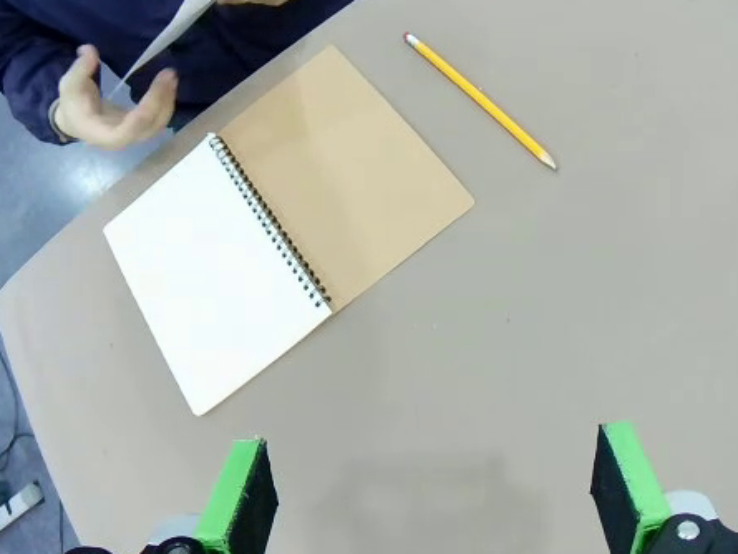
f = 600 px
Prompt: Can you see whether point 476,442 or point 77,337 is farther from the camera? Reply in plain English.
Response: It's point 77,337.

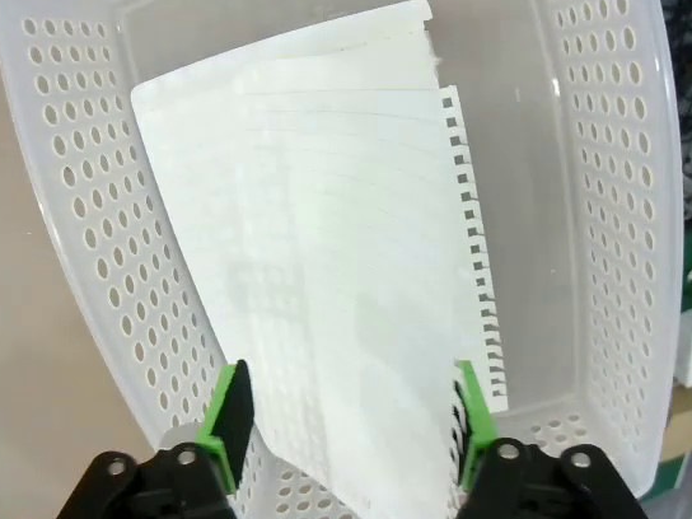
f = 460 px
Prompt: Can you see whether point 196,365 or point 632,346 is farther from the camera? Reply in plain English.
Response: It's point 196,365.

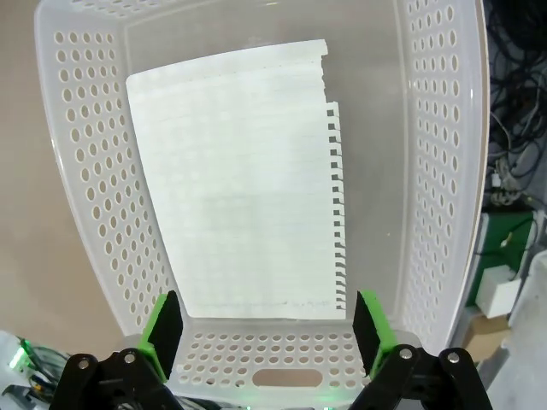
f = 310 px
Prompt: Can you see whether the paper near 240,179 or point 61,292 is farther from the camera? Reply in plain English.
Response: It's point 61,292.

